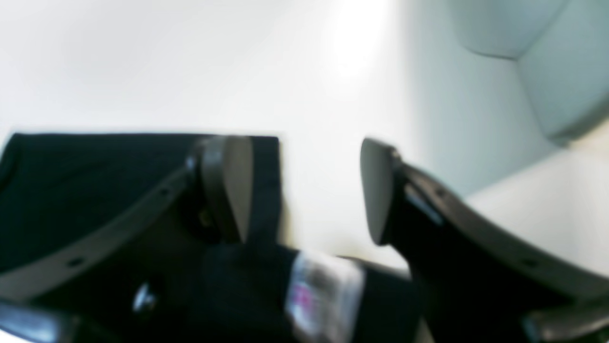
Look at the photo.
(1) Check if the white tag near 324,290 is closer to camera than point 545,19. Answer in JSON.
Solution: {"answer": true}
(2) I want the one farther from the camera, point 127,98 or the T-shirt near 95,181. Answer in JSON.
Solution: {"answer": "point 127,98"}
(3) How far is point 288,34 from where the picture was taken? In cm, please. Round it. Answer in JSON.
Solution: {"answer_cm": 26}
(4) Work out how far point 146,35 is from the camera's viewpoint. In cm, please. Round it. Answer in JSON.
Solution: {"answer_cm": 24}
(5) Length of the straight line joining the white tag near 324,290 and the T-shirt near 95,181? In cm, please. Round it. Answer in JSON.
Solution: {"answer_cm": 17}
